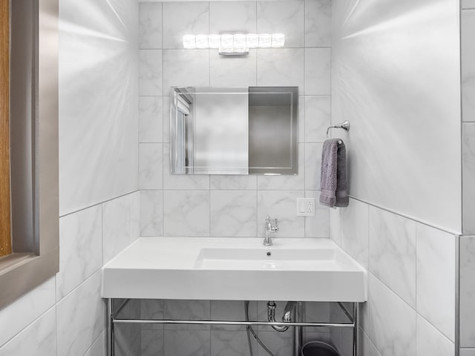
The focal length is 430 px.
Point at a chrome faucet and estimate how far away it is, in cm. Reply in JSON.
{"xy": [269, 231], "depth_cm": 251.9}
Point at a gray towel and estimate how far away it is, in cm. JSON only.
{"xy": [334, 174], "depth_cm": 227.8}
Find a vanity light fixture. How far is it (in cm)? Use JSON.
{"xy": [234, 42], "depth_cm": 263.1}
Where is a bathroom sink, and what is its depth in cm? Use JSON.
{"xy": [234, 271], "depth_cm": 208.3}
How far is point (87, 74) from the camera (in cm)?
198.8
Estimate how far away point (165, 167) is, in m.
2.696
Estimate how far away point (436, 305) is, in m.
1.570
